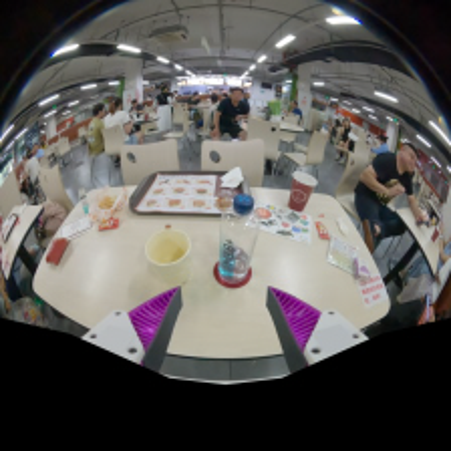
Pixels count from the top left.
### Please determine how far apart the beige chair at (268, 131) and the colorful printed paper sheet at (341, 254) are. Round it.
1.56 m.

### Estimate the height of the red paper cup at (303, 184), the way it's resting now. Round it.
0.12 m.

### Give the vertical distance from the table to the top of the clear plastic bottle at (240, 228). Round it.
0.22 m.

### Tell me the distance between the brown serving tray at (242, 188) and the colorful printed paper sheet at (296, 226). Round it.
0.25 m.

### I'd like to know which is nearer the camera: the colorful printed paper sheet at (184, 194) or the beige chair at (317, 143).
The colorful printed paper sheet.

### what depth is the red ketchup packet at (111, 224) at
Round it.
0.49 m.

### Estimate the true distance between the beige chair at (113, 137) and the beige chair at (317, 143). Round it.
2.48 m.

